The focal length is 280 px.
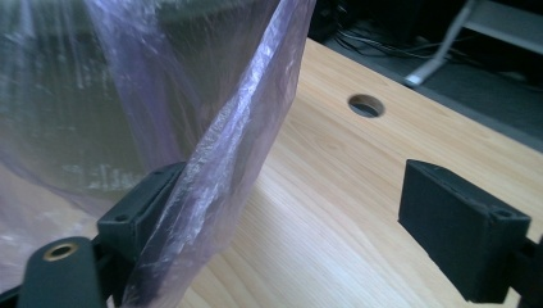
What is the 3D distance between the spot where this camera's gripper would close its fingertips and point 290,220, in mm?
152

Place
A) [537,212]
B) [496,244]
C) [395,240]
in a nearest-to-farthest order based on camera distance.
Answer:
[496,244] < [395,240] < [537,212]

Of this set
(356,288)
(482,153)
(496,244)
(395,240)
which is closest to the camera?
(496,244)

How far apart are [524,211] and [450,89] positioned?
4.992 ft

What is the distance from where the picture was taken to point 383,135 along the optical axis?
336 millimetres

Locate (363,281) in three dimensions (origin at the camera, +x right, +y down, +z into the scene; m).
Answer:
(0.074, 0.102, 0.222)

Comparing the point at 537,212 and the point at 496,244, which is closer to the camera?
the point at 496,244

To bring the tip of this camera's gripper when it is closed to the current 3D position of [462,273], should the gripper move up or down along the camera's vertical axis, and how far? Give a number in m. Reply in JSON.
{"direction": "down", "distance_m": 0.023}

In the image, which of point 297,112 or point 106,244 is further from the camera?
point 297,112

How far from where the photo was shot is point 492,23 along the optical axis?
143.8 centimetres

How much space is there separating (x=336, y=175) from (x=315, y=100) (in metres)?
0.122

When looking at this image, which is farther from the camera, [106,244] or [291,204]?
[291,204]

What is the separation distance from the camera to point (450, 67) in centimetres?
169.0

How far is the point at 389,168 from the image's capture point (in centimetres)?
30.2

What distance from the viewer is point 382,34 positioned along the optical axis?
1873 millimetres

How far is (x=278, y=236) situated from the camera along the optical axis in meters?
0.243

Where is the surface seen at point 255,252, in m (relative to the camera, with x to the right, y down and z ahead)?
(-0.013, 0.082, 0.232)

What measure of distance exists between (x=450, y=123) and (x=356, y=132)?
13.3 cm

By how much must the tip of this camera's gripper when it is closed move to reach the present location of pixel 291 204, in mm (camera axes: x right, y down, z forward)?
(11, 41, 152)

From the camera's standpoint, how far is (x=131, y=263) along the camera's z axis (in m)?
0.063

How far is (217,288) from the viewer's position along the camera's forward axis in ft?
0.695

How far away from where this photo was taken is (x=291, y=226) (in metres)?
0.250

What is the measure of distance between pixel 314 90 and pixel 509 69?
74.44 inches

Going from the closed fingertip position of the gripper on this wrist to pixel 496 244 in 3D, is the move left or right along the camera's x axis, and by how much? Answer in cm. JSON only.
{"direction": "right", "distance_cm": 4.1}

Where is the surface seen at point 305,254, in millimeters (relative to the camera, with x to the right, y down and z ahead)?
(29, 85, 234)

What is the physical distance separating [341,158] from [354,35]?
1.805 meters

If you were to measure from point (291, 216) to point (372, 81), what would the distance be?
260mm
